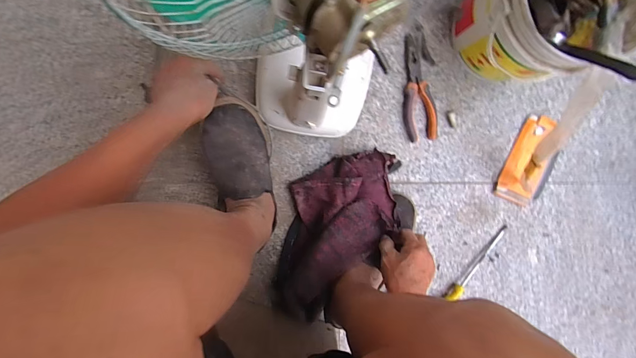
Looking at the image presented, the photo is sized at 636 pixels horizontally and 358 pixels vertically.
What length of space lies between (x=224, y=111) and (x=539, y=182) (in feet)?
1.863

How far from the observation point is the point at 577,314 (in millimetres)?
631

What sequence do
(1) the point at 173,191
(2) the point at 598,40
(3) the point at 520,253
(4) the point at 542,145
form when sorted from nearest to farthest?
1. (2) the point at 598,40
2. (4) the point at 542,145
3. (1) the point at 173,191
4. (3) the point at 520,253

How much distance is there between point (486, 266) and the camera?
60.6 cm

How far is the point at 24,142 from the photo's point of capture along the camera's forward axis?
0.518 meters

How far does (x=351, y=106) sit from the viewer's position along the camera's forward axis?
0.518 m

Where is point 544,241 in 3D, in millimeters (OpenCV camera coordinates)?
(442, 122, 611)

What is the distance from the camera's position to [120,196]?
0.994 feet

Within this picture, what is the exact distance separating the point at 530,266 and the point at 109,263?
2.355ft

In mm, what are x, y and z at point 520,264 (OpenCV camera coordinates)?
(398, 168, 614)

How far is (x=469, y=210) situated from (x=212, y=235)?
51.2 cm

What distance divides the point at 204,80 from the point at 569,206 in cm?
68.3

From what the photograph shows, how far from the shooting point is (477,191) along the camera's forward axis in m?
0.591

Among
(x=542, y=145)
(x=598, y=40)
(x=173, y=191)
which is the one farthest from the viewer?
(x=173, y=191)

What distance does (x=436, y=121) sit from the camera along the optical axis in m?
0.555

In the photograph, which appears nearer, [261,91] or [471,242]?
[261,91]

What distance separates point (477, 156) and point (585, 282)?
0.345m

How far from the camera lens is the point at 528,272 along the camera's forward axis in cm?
61.7

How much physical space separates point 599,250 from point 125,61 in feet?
3.086

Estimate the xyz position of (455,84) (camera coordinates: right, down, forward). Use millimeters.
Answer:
(245, -169, 560)

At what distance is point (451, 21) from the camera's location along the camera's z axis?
0.541 metres
